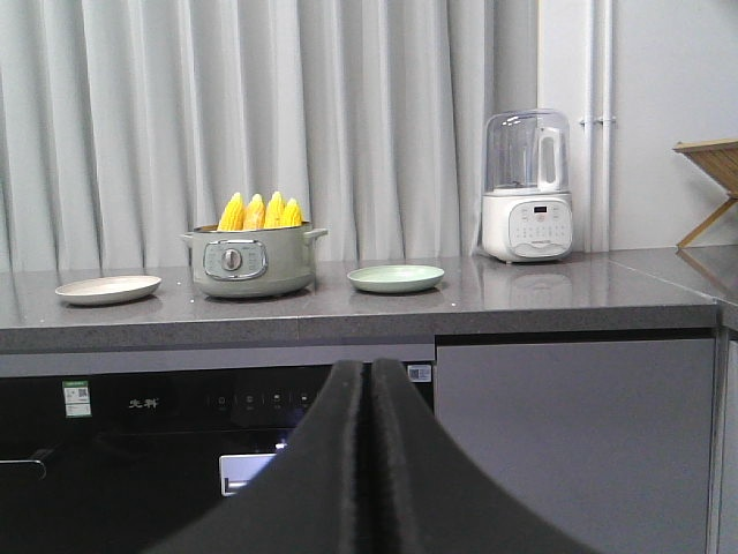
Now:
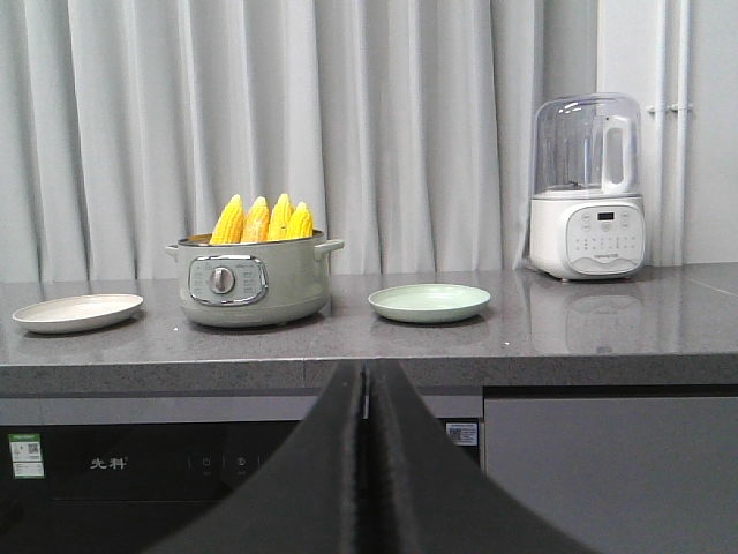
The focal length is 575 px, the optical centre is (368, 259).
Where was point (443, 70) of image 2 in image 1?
[409, 87]
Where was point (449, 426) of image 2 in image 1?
[409, 368]
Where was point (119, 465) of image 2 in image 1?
[152, 405]
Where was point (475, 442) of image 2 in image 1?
[430, 379]
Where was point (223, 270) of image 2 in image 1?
[232, 251]
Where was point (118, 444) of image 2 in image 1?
[151, 388]
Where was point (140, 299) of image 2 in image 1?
[158, 279]
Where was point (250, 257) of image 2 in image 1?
[253, 241]
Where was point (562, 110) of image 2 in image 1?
[505, 122]
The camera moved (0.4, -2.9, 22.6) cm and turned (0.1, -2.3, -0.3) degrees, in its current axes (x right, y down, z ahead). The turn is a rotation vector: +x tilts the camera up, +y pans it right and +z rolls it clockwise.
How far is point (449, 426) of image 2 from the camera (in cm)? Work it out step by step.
In image 1: (409, 368)
Lens distortion: small
Without the rotation = (409, 368) rotated by (-0.1, 2.3, 0.3) degrees = (432, 370)
Parallax in y = 370 - 426 = -56 px
Pixels from centre = 370 - 259 = 111 px
Depth = (focal length · move down - pixels from centre · move ahead) / parallax = (575 · (-2.9) - 111 · 22.6) / (-56) = (-1667.5 - 2508.6) / (-56) = -4176.1 / (-56) = 74.6 cm
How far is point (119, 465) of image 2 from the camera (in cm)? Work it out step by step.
In image 1: (152, 405)
Lens distortion: small
Without the rotation = (152, 405) rotated by (-0.1, 2.3, 0.3) degrees = (177, 403)
Parallax in y = 403 - 465 = -62 px
Pixels from centre = 403 - 259 = 144 px
Depth = (focal length · move down - pixels from centre · move ahead) / parallax = (575 · (-2.9) - 144 · 22.6) / (-62) = (-1667.5 - 3254.4) / (-62) = -4921.9 / (-62) = 79.4 cm
